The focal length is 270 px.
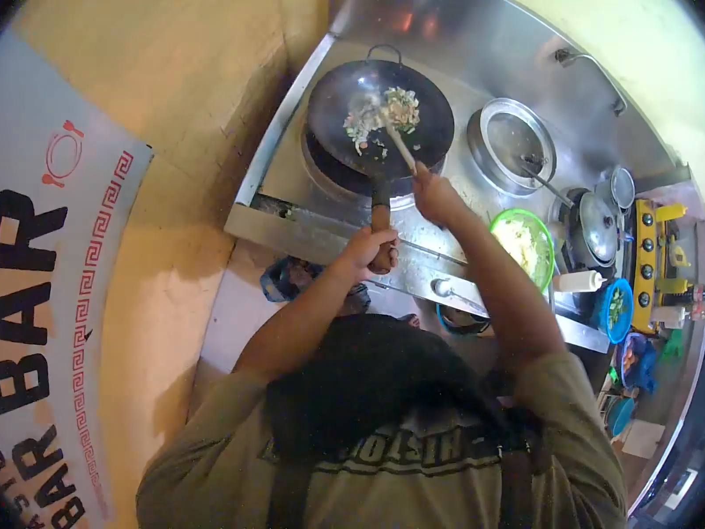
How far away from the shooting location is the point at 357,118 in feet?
2.093

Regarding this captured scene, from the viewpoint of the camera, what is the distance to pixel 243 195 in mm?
625

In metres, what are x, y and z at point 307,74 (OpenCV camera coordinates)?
(-0.133, -0.559, 0.654)

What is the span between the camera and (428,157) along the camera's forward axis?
61.4 cm

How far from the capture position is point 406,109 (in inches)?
24.84

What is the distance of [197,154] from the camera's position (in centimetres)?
70.4

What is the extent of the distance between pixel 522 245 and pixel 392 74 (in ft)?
1.889

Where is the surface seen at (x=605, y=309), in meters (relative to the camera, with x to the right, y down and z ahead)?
(0.880, 0.159, 0.630)

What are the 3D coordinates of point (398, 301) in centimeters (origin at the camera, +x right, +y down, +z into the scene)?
(24.3, 19.2, 141.8)

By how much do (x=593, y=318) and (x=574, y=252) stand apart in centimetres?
28.3

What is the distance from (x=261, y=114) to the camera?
957mm

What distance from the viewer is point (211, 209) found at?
898 mm

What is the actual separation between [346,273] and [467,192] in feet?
1.524

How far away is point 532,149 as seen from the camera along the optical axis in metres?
0.689

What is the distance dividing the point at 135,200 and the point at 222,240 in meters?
0.615

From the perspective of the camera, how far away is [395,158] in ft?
2.146

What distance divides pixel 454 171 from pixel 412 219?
0.687ft
